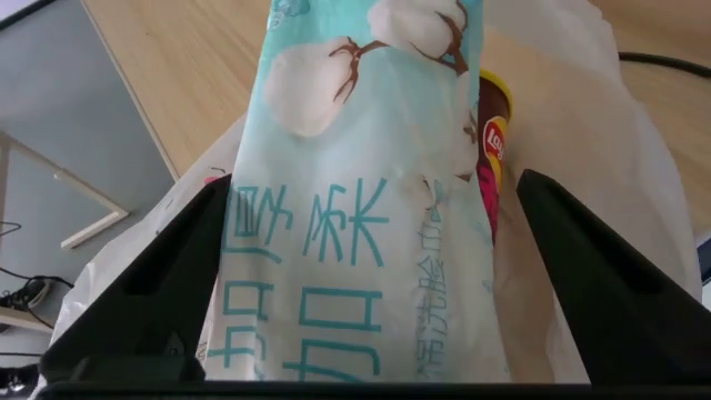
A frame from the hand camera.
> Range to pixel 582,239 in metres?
0.090 m.
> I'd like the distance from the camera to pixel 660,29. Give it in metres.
0.300 m.
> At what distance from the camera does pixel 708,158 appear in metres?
0.238 m.
